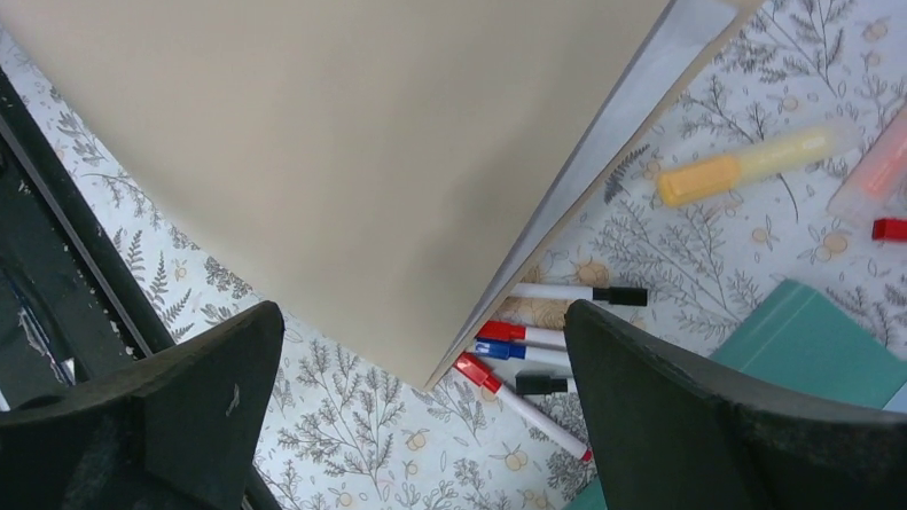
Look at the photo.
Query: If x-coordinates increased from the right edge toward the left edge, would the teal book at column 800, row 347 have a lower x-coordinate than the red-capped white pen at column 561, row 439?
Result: Yes.
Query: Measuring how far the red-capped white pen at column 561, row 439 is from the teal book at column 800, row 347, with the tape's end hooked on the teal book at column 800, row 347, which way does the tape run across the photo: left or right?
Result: Left.
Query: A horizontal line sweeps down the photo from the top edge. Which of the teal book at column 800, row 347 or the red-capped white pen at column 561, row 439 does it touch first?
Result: The teal book.
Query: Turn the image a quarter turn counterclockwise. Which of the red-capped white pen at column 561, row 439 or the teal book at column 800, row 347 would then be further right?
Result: The red-capped white pen.
